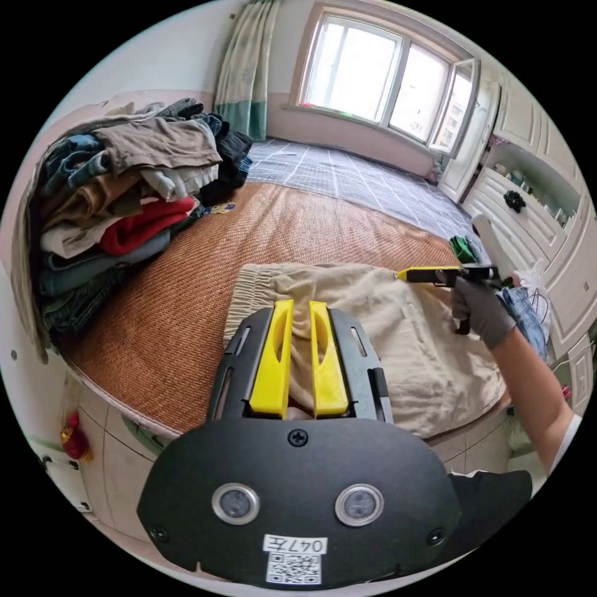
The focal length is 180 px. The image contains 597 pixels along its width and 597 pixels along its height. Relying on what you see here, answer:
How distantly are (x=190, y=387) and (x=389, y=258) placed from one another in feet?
2.972

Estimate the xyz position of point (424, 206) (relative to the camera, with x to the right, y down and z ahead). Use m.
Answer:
(1.482, -1.166, 1.591)

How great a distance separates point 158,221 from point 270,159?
5.543 ft

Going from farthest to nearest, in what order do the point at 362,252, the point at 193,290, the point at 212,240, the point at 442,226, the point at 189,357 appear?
the point at 442,226 > the point at 362,252 > the point at 212,240 > the point at 193,290 > the point at 189,357

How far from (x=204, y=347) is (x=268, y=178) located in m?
1.202

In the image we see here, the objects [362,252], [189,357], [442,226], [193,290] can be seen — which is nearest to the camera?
[189,357]

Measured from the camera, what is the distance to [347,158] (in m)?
2.322

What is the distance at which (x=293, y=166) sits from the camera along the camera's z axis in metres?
1.407

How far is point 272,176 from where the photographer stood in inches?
42.61

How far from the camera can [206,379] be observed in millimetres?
338

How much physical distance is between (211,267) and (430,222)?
1795 mm

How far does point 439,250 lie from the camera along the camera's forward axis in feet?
3.186

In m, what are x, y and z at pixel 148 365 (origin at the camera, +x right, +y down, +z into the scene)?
(-0.367, 0.150, 0.310)

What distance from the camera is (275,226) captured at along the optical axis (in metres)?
0.721

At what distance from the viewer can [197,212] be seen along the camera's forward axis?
624 millimetres

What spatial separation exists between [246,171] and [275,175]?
42.5 centimetres

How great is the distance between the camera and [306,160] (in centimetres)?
168.3

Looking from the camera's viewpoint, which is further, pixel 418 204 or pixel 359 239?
pixel 418 204

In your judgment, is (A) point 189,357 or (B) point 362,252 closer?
(A) point 189,357

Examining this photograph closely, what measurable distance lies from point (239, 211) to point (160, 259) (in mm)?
424

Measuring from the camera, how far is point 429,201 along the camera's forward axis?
182.2cm

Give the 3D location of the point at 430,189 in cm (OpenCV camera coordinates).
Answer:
(253.2, -222.1, 242.3)
